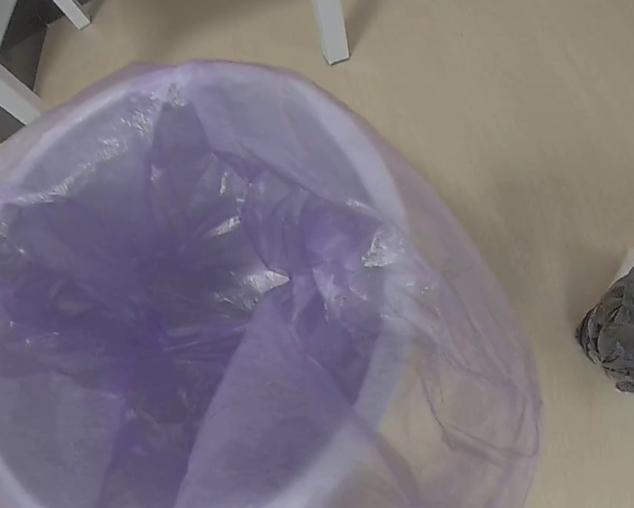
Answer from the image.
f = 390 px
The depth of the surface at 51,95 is 59 centimeters.
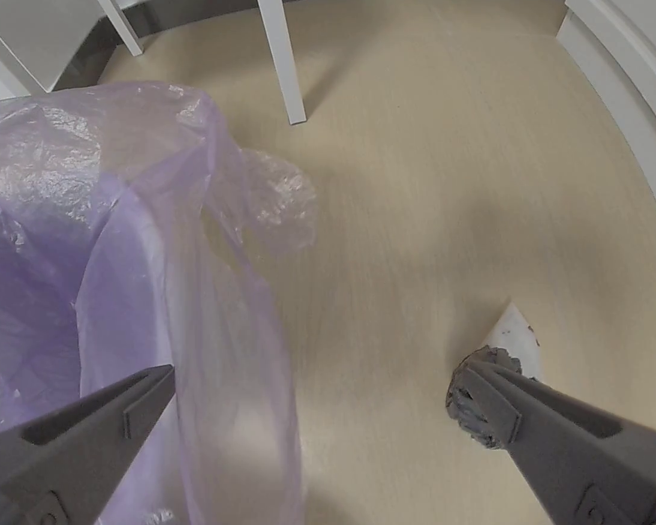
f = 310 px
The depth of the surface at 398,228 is 38 centimeters.
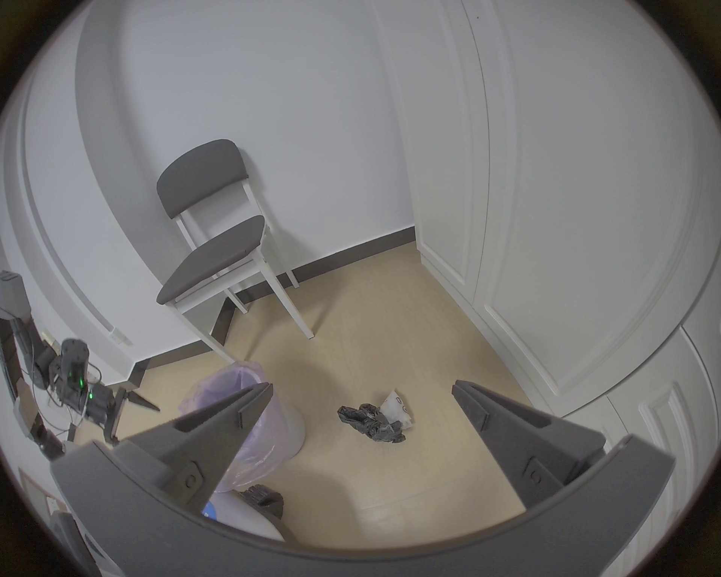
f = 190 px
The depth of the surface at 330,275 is 104 centimeters.
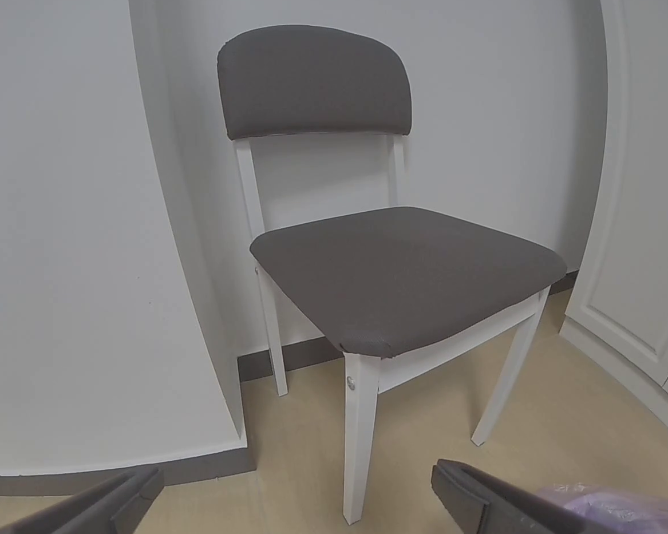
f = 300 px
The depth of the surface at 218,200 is 59 centimeters.
